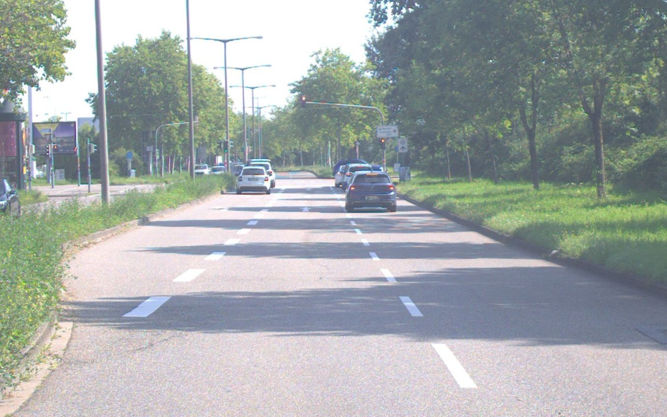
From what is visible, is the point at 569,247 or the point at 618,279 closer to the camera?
the point at 618,279

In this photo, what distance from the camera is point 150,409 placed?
10.7m

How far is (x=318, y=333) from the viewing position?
51.8ft

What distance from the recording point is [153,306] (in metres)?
18.8

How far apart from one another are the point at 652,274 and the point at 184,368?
1064 cm

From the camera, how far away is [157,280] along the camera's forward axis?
909 inches

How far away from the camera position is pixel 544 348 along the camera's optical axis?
14.2 meters

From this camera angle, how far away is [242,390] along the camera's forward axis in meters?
11.6

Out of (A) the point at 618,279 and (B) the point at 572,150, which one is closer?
(A) the point at 618,279

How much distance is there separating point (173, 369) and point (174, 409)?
6.94 feet

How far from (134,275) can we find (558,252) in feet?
29.1

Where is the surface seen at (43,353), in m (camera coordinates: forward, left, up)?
(12.97, 2.22, -1.11)

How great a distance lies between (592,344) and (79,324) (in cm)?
504

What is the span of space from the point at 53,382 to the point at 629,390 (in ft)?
13.3

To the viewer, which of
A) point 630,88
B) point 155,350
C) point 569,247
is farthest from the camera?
point 630,88

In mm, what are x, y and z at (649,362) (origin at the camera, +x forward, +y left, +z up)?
(13227, -2486, -1205)

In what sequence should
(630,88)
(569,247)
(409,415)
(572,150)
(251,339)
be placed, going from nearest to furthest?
(409,415) → (251,339) → (569,247) → (630,88) → (572,150)

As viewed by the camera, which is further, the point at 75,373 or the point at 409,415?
the point at 75,373

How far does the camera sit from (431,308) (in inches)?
722

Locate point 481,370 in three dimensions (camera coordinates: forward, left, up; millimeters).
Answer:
(12740, -1123, -1216)

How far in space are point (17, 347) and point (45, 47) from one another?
53315 millimetres

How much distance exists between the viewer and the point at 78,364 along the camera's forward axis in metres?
13.2

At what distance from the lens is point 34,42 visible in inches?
2506
